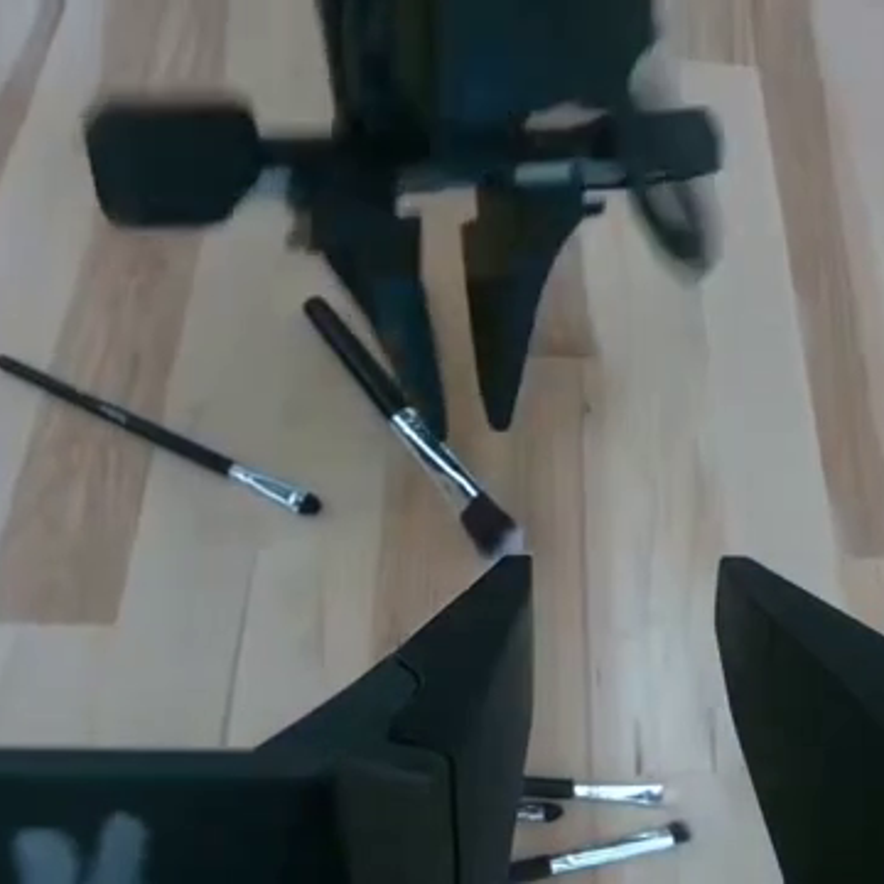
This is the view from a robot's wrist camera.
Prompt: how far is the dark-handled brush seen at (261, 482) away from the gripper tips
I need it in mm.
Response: 223

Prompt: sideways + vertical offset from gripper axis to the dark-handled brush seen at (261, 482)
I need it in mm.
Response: 119 left, 62 down

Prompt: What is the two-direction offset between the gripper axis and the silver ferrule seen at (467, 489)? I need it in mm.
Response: 42 left, 67 down

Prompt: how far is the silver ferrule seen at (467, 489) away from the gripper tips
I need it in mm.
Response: 198

